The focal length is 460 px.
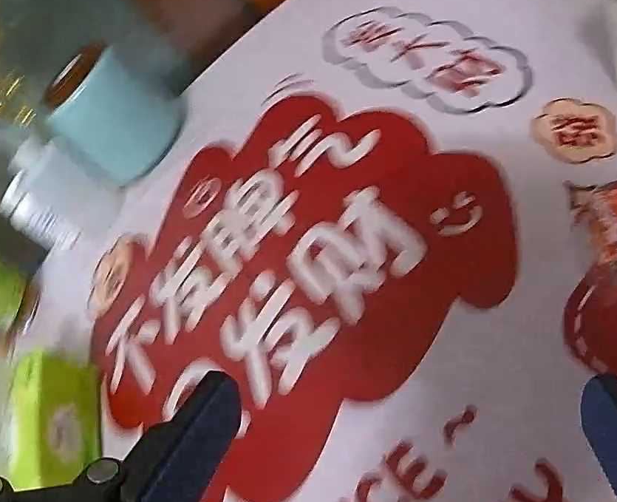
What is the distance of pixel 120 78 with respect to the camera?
1.306ft

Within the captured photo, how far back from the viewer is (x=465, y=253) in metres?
0.24

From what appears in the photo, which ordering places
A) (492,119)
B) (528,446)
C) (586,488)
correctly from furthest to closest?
(492,119) > (528,446) > (586,488)

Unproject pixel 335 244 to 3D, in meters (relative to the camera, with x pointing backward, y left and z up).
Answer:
(-0.289, -0.017, 0.004)

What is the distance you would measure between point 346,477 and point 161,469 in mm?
164

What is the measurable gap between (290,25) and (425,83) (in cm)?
22.4

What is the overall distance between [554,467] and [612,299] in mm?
87

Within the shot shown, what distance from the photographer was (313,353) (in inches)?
10.26

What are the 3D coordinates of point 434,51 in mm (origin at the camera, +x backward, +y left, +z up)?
(-329, -95, 161)

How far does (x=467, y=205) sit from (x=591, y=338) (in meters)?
0.11

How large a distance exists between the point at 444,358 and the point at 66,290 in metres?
0.42

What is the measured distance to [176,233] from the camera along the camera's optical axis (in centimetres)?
38.5

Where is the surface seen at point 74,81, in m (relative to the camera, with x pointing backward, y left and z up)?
(-0.376, 0.233, 0.157)

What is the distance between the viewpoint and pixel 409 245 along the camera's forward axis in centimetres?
26.0

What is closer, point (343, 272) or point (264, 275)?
point (343, 272)

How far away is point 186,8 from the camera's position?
1.661 ft

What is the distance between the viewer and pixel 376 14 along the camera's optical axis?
1.300 feet

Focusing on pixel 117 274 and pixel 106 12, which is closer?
pixel 117 274

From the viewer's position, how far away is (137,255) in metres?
0.40

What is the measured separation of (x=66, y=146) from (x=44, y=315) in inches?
7.66

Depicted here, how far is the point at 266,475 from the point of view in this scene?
0.790ft

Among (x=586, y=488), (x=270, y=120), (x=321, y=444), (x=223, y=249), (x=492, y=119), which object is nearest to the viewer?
(x=586, y=488)
